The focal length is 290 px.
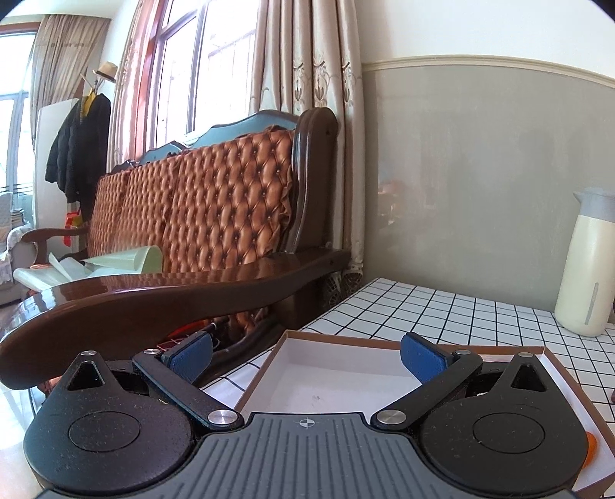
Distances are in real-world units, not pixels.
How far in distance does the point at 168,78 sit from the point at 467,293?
2.01m

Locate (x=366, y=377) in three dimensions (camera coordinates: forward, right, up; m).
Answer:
(0.300, 0.065, -0.126)

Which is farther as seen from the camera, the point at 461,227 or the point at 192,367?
the point at 461,227

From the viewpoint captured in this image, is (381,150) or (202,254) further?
(202,254)

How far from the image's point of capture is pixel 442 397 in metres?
0.07

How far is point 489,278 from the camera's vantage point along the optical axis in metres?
0.55

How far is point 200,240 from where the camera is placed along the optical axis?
0.71m

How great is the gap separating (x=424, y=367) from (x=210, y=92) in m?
1.46

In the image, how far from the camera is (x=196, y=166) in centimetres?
77.2

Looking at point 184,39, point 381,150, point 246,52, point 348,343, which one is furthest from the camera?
point 184,39

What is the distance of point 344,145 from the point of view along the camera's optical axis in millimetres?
641

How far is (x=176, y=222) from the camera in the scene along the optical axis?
80.3 centimetres

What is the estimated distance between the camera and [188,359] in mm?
105

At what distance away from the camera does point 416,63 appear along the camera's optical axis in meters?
0.54

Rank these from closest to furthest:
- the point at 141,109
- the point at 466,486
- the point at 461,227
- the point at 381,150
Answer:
1. the point at 466,486
2. the point at 461,227
3. the point at 381,150
4. the point at 141,109

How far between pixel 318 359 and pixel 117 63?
2446 millimetres

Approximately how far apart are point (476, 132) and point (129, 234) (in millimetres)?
1216

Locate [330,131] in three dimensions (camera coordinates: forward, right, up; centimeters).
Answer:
(61.6, 5.4, 31.0)

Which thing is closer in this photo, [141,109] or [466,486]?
[466,486]

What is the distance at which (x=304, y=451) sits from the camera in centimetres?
5.0

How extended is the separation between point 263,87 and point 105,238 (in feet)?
3.53

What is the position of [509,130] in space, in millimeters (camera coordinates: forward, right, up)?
(458, 438, 294)

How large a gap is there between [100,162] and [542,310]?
91.39 inches
